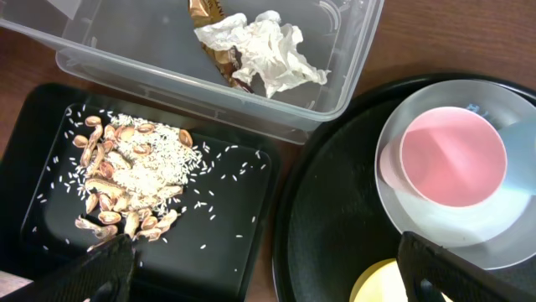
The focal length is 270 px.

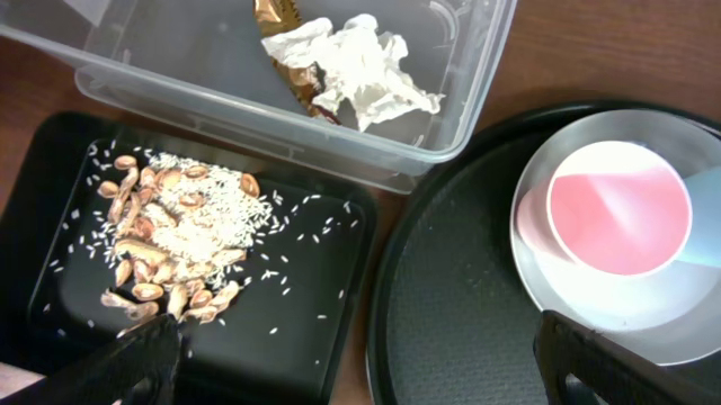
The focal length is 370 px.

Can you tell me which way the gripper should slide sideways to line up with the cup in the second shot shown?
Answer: right
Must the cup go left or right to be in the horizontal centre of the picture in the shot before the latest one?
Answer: left
